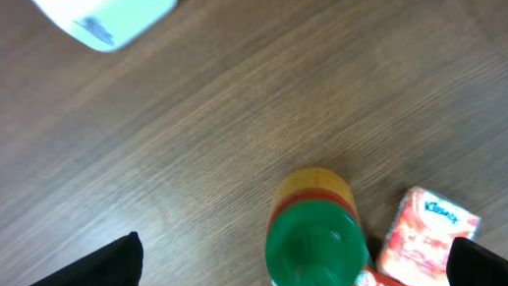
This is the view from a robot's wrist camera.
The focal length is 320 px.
[request] whats the distance gripper tips -> the bottle at (315, 249)
a: 0.6 inches
b: 1.2 inches
c: 2.3 inches
[reply] b: 1.2 inches
